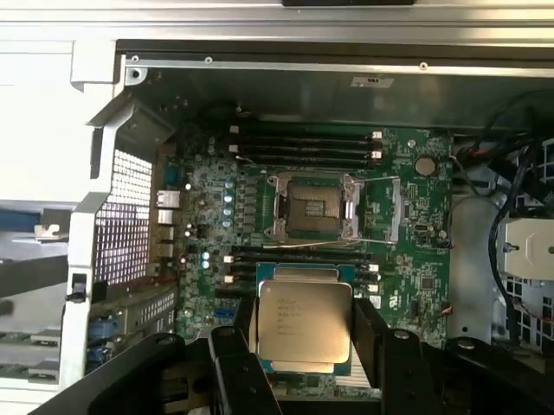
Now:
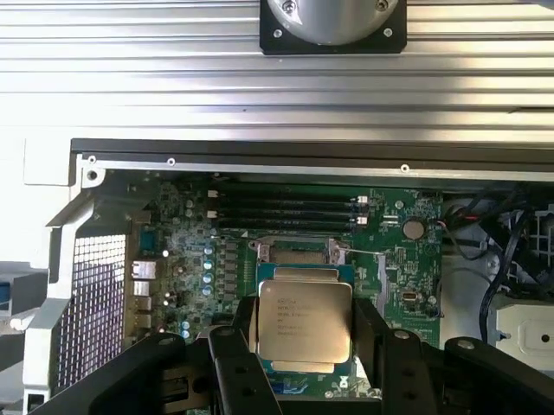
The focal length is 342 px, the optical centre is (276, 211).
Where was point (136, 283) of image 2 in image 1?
[160, 211]
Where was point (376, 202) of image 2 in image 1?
[390, 141]
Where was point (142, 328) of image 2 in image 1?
[164, 257]
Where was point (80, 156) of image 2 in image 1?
[124, 56]
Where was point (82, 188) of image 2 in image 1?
[125, 86]
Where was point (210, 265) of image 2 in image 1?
[231, 199]
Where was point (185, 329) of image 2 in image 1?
[205, 260]
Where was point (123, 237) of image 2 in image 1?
[150, 165]
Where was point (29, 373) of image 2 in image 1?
[74, 254]
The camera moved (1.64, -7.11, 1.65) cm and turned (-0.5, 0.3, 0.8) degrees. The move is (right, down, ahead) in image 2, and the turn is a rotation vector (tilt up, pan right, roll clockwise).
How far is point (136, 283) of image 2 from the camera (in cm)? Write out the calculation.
In image 1: (160, 211)
Lens distortion: small
Corrected for the turn = (160, 211) rotated by (0.5, -0.3, -0.8) degrees = (158, 210)
Shift in y = 210 - 283 = -73 px
Pixels from centre = 210 - 211 = -1 px
Depth = (focal length * move down - pixels from centre * move ahead) / shift = (342 * (-7.11) - (-1) * 1.65) / (-73) = (-2431.62 - (-1.65)) / (-73) = -2429.97 / (-73) = 33.3 cm
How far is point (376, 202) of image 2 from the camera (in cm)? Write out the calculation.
In image 1: (390, 141)
Lens distortion: small
Corrected for the turn = (390, 141) rotated by (0.5, -0.3, -0.8) degrees = (387, 136)
Shift in y = 136 - 202 = -66 px
Pixels from centre = 136 - 211 = -75 px
Depth = (focal length * move down - pixels from centre * move ahead) / shift = (342 * (-7.11) - (-75) * 1.65) / (-66) = (-2431.62 - (-123.75)) / (-66) = -2307.87 / (-66) = 35.0 cm
